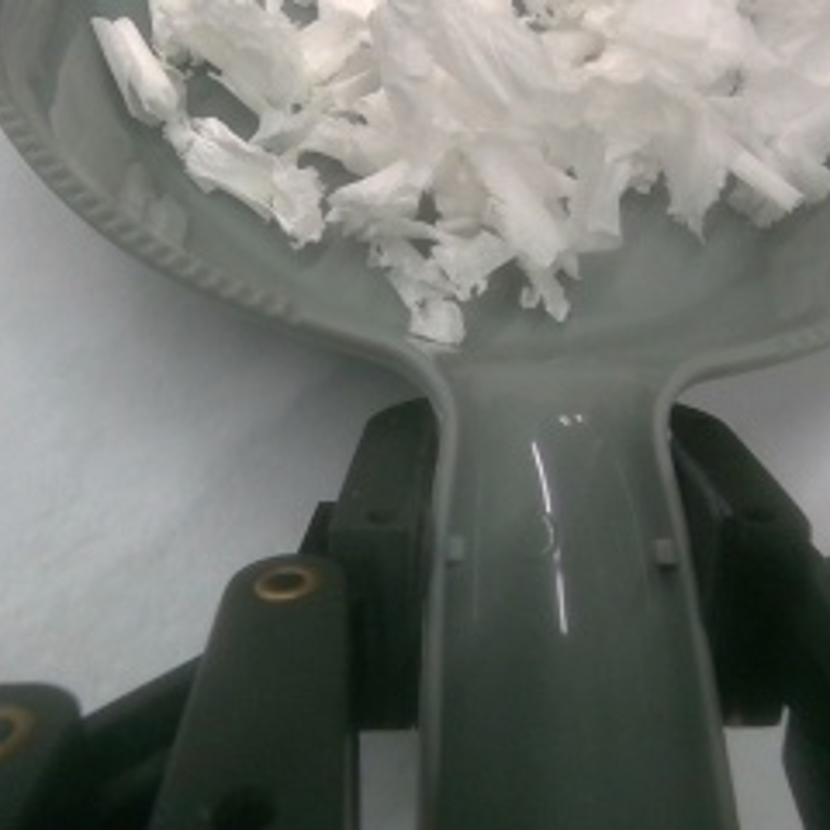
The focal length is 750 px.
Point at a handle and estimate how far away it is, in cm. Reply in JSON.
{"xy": [572, 721], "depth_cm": 7.1}
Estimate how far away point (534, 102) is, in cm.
12.5
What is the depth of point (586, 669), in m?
0.074
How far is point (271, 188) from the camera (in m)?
0.123
